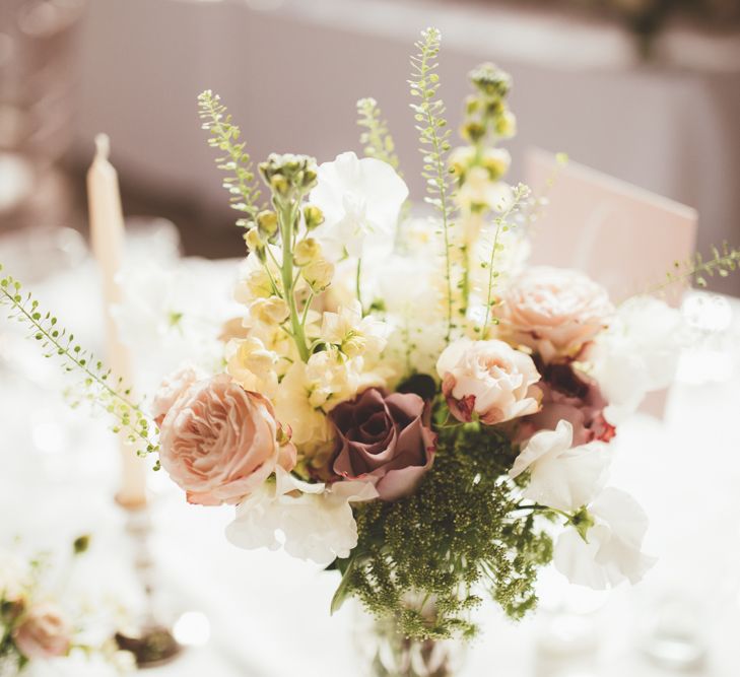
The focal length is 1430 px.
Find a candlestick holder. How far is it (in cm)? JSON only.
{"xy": [150, 621], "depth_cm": 100.2}
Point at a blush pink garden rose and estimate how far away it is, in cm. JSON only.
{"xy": [221, 442], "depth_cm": 71.1}
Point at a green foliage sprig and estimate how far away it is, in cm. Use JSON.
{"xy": [433, 144], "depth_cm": 74.6}
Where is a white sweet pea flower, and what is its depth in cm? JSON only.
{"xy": [300, 518], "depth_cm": 74.7}
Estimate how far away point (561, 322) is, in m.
0.788
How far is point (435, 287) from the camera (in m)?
0.820
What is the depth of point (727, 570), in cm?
102.9
